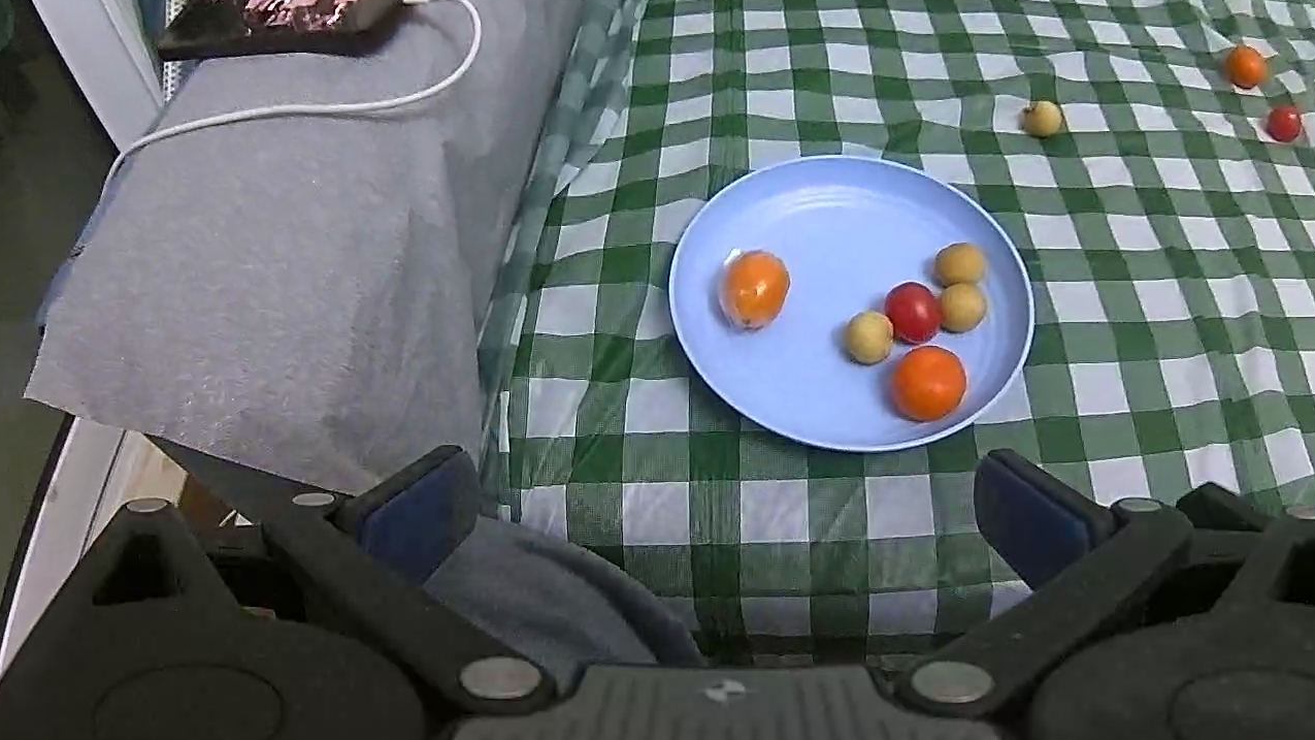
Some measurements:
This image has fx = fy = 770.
Query: Which 3D move takes the grey cushion at (339, 199) to the yellow fruit at (1041, 117), stated as camera left/right, up/down and forward/back distances? Answer in mm. Positive means right and up and forward. Return JSON.
Result: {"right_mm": 384, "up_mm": 78, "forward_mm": 213}
Query: Which vertical direction in the frame gets the phone over to the yellow fruit at (1041, 117)? Return JSON.
Result: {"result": "down"}
Query: Would the gripper, opening to 250 mm, be wide enough for the blue plate at (814, 220)? Return JSON.
Result: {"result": true}
Query: To get the phone over to the yellow fruit at (1041, 117), would it have to go right or left in the image? Return JSON.
Result: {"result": "right"}
Query: Across the image, toward the grey cushion at (339, 199), which way does the blue plate at (814, 220) need to go? Left or right? Return JSON.
Result: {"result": "left"}
Query: quick one: in the image, would the phone go down or up to get to the blue plate at (814, 220)? Return JSON.
Result: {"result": "down"}
Query: To reach where the yellow fruit at (1041, 117) sits, must the phone move closer to the camera or farther from the camera? Return JSON.
Result: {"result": "farther"}
Query: Depth relative to the camera, the grey cushion at (339, 199) vs the blue plate at (814, 220): closer or farther? Return JSON.
Result: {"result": "closer"}
